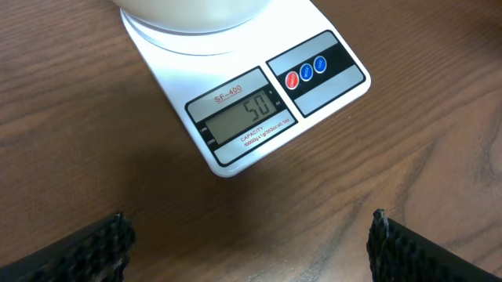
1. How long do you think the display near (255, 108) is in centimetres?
5.1 centimetres
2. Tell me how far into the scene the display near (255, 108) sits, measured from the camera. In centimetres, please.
19.1 centimetres
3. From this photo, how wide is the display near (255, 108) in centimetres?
1.9 centimetres
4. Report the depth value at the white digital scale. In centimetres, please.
19.7 centimetres
